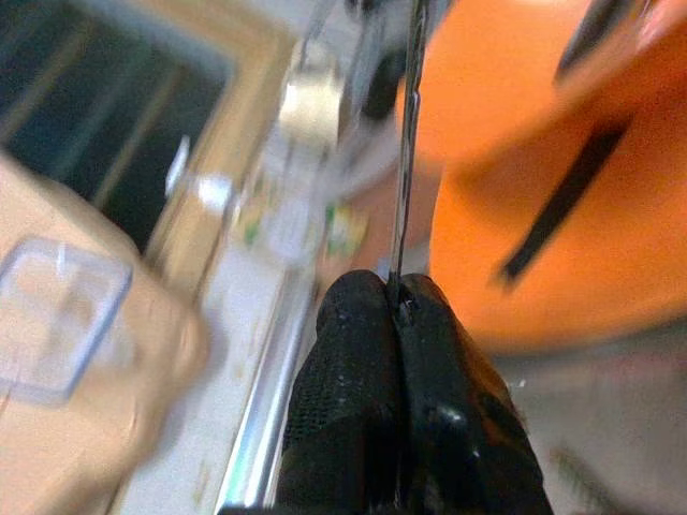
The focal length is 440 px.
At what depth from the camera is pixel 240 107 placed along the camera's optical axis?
0.593 meters

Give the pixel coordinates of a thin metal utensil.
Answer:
(407, 161)

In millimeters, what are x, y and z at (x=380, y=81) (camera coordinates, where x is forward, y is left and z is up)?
(380, -29, 155)

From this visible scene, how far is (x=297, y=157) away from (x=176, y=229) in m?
0.178

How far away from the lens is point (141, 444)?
39.2 cm

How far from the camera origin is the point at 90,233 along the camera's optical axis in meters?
0.441

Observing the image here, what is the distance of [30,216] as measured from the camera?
1.396 ft

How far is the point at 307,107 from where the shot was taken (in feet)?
1.595

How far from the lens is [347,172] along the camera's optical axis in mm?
494

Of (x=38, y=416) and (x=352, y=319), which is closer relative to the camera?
(x=352, y=319)

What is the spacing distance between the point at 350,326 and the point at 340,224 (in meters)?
0.347

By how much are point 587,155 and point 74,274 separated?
1.336 feet

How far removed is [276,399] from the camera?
429 mm

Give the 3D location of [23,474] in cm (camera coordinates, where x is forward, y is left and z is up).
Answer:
(35.4, 26.3, -17.6)

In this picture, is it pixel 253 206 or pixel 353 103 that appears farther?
pixel 353 103

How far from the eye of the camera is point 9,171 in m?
0.437

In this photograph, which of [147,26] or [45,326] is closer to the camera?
[45,326]

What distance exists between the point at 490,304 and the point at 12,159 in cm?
58.1
